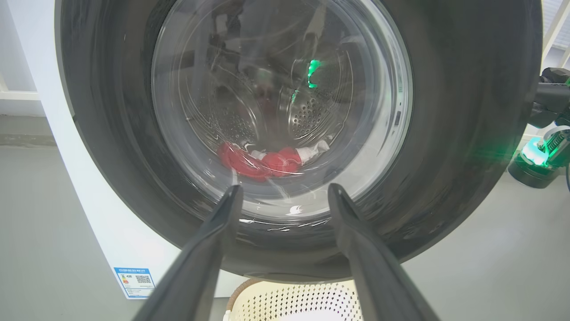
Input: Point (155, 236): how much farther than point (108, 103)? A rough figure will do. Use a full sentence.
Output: Point (155, 236) is farther from the camera than point (108, 103) by 14 centimetres.
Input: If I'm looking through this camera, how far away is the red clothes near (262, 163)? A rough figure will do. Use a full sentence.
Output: The range from the camera to the red clothes near (262, 163) is 41 centimetres.
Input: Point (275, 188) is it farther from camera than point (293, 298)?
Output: Nope
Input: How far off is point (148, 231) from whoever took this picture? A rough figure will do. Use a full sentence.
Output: The distance between the lens and point (148, 231) is 38 centimetres.
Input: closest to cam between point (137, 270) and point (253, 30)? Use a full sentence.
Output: Point (137, 270) and point (253, 30) differ in depth, and the closer of them is point (253, 30).
